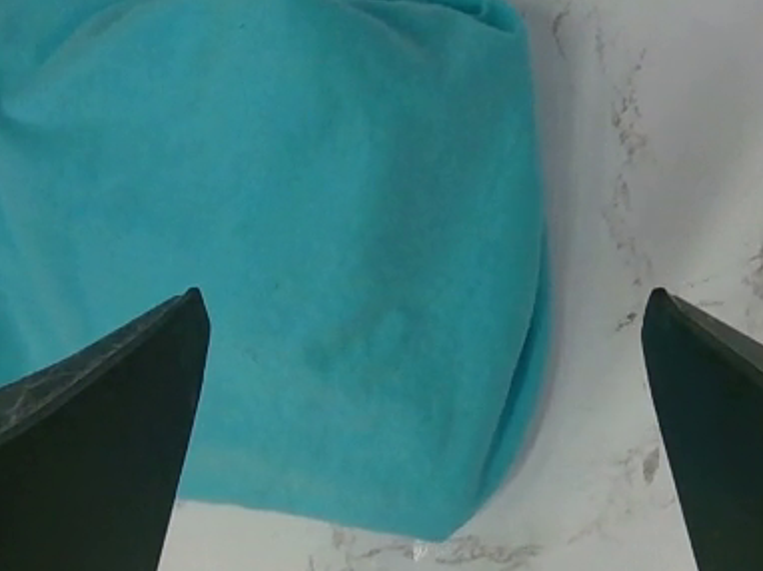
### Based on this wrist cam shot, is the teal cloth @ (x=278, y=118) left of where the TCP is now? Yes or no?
yes

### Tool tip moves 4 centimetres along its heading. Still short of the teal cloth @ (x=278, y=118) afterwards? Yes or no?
yes

